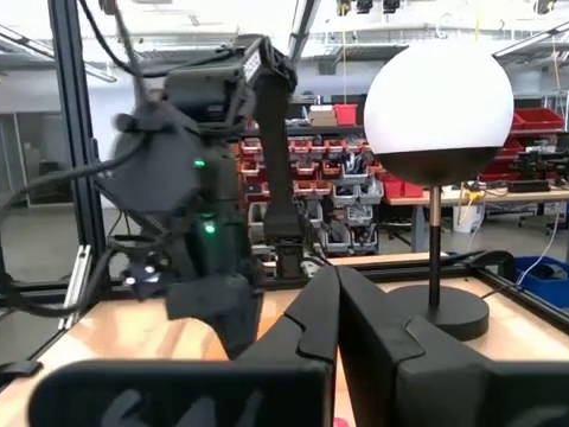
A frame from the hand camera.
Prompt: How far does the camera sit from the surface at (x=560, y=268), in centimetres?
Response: 270.5 centimetres

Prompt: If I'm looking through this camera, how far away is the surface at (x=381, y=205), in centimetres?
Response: 287.1 centimetres

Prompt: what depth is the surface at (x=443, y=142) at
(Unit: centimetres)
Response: 47.3 centimetres

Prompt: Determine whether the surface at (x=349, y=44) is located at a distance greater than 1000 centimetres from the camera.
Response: no

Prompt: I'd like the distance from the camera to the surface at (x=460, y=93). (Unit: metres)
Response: 0.471 metres

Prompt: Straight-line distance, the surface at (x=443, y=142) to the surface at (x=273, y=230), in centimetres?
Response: 33.6 centimetres

